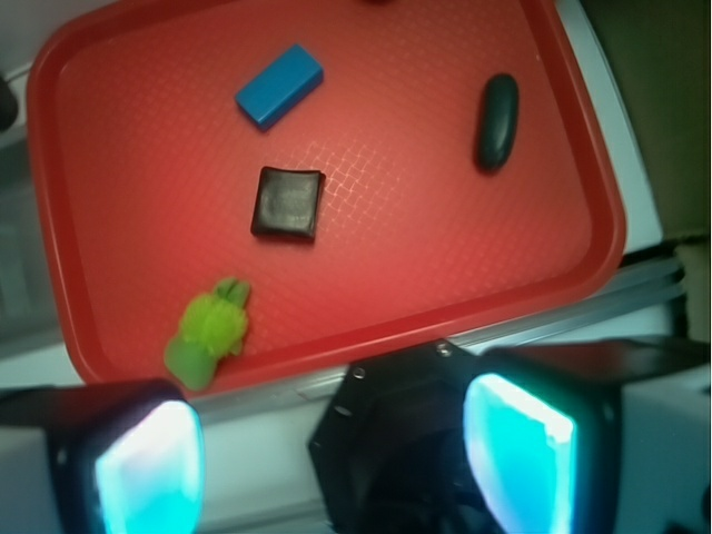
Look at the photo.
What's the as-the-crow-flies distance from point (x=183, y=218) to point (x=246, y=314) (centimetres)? ~8.3 centimetres
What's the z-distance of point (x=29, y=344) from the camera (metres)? 0.267 metres, roughly.
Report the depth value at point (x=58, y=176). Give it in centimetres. Depth: 26.2 centimetres.
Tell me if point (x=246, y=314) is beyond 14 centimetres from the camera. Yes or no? Yes.
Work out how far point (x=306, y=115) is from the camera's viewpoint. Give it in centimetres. It's roughly 26.6 centimetres from the lens.
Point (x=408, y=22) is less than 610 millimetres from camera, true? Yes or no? Yes.
